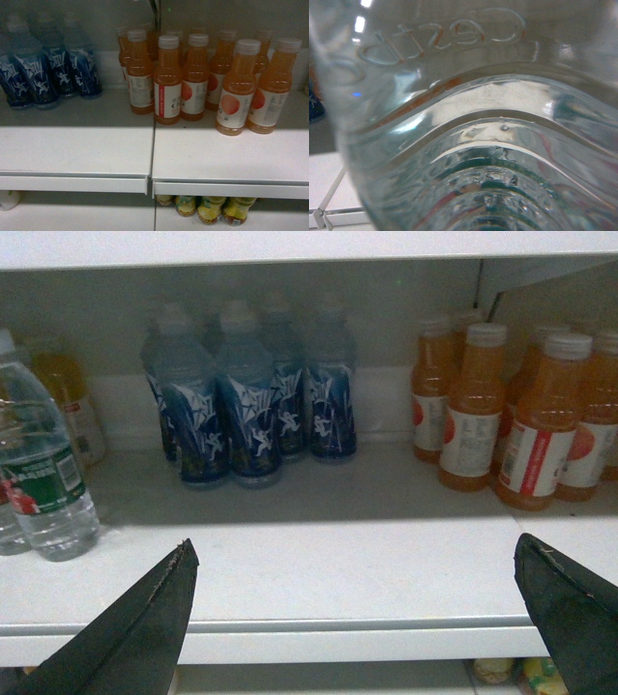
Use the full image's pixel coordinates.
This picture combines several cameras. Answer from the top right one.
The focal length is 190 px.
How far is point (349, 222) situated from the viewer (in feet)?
1.049

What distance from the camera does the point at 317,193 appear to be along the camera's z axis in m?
0.347

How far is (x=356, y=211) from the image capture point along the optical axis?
1.053 ft

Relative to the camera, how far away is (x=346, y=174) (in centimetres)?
38.4

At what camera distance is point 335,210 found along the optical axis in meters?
0.323

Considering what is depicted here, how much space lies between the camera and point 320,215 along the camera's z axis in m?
0.320

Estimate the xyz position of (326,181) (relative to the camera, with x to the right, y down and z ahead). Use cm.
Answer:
(-26.9, 12.1, 36.8)

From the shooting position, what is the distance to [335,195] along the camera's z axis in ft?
1.138

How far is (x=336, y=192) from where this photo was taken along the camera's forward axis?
0.351 meters

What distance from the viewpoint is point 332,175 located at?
1.242 feet
